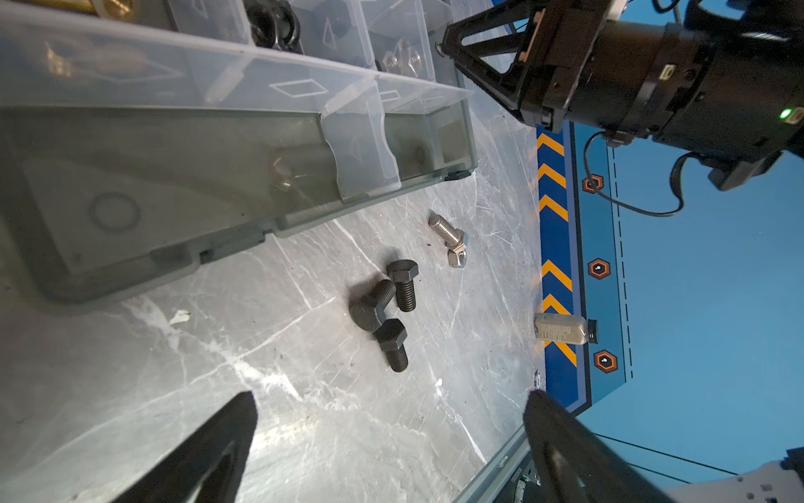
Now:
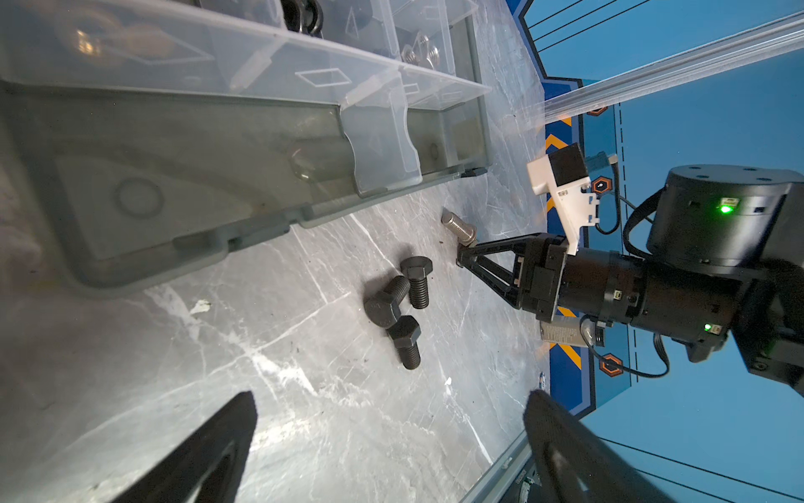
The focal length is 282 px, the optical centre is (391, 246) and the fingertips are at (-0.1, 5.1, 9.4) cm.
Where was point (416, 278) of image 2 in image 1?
[402, 281]
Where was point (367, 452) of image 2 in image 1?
[355, 455]
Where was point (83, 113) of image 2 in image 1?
[56, 131]
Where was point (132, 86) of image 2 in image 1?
[105, 104]
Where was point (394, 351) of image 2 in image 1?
[381, 355]
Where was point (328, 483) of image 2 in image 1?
[315, 487]
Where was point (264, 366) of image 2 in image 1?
[246, 373]
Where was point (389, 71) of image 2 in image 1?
[365, 80]
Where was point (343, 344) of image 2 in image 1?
[328, 349]
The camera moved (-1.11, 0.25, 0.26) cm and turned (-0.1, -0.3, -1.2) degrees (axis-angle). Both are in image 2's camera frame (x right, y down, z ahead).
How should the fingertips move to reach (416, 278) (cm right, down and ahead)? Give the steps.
Match in image 1: (402, 281)
Lens distortion: small, but non-square pixels can throw off triangulation
Depth by eye ≈ 23.8 cm
Right of the camera ≈ 2.1 cm
Down from the camera ≈ 2.5 cm
Offset = (right, down, depth) - fingertips = (2.1, 2.5, 23.8) - (-0.1, 5.1, 9.4) = (2.2, -2.6, 14.4) cm
Would the fingertips close on that exact spot? no
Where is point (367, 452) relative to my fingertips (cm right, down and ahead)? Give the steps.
Match in image 1: (355, 455)
Lens distortion: small
Without the rotation = (355, 455) rotated by (0.1, 0.3, 1.2) degrees = (352, 453)
Parallax in x = 352 - 367 = -15 px
Pixels from centre = 352 - 391 = -39 px
Depth = (focal length × move right - pixels from centre × move ahead) / parallax = (282 × (-1.11) - (-39) × 0.26) / (-15) = (-313.02 - (-10.14)) / (-15) = -302.88 / (-15) = 20.2 cm
Right of the camera ≈ -1.7 cm
Down from the camera ≈ 13.8 cm
Offset = (right, down, depth) - fingertips = (-1.7, 13.8, 20.2) - (-0.1, 5.1, 9.4) = (-1.6, 8.7, 10.8) cm
Would the fingertips close on that exact spot? no
